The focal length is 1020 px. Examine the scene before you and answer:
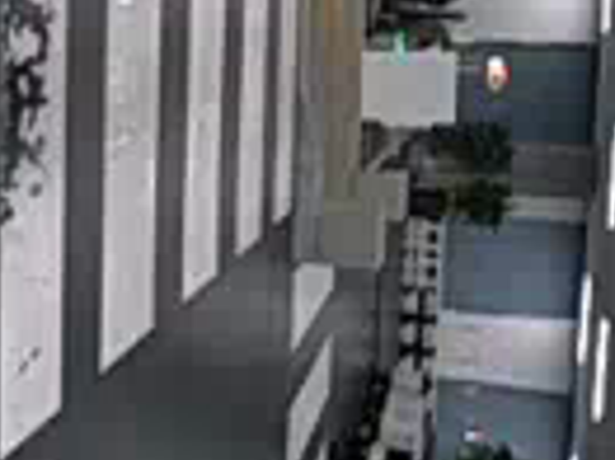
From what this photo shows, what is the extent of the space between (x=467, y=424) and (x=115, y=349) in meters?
12.918

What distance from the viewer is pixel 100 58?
3031mm

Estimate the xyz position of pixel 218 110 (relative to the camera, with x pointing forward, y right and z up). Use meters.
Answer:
(4.526, -0.401, 0.532)

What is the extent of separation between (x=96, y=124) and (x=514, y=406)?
1332.0cm

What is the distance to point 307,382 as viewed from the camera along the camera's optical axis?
25.577ft

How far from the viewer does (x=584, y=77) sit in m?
14.645

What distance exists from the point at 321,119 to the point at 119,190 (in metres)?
3.773

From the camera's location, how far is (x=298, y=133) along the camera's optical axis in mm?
6620

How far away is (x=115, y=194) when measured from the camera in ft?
10.711

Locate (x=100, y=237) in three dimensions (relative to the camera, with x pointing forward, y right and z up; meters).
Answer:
(3.167, -0.649, -0.024)

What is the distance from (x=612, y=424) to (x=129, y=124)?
9.435 m

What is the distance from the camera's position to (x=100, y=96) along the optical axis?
10.034 feet

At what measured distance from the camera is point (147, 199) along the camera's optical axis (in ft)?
11.836

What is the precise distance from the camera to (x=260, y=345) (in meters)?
5.928

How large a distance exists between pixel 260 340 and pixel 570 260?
1007.6 cm

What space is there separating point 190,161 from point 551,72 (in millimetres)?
11346

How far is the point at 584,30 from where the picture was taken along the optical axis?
14.496m

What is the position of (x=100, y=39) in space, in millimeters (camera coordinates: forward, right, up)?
(3018, -624, 577)
